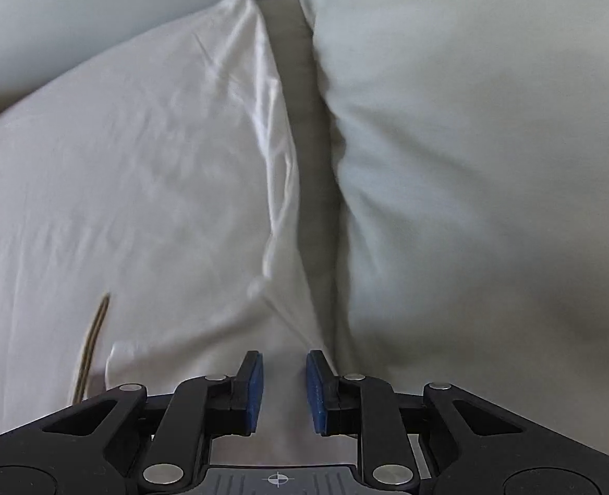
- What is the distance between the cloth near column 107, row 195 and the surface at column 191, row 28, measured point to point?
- Best guess: 15.5 cm.
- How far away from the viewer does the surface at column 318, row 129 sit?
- About 19.1 cm.
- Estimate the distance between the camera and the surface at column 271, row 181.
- That's 17.3 cm.
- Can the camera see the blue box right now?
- No.
